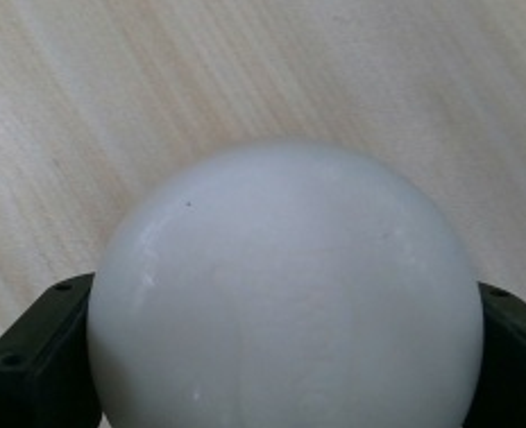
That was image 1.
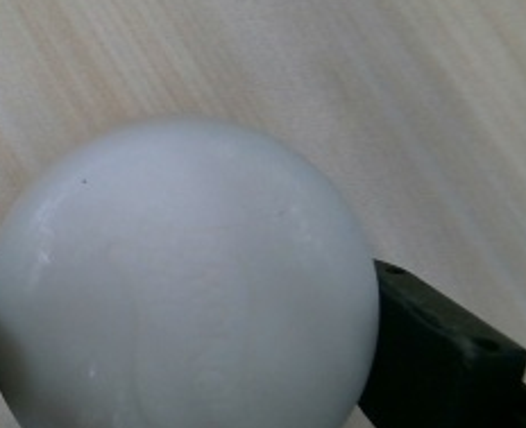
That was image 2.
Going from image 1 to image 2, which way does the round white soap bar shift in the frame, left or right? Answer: left
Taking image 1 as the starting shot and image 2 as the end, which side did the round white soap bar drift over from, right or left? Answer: right
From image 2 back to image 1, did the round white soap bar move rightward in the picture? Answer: yes
